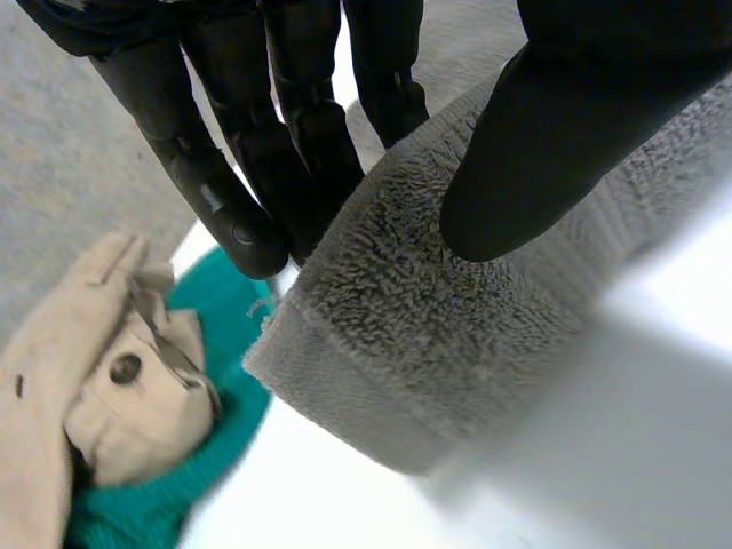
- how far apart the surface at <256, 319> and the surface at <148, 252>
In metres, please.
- 0.119 metres
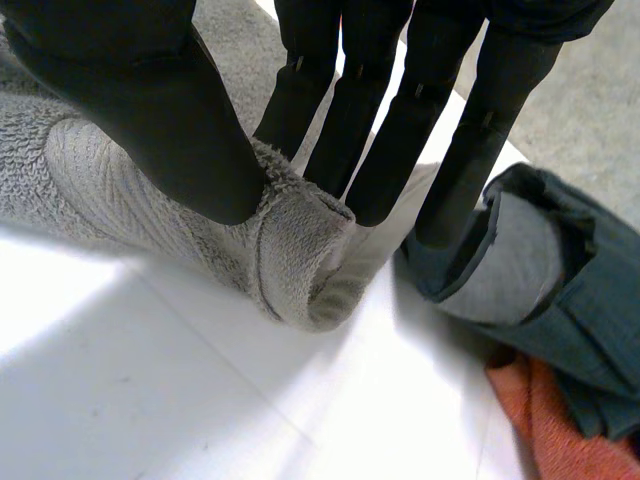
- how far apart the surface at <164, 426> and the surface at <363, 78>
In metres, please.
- 0.145 metres
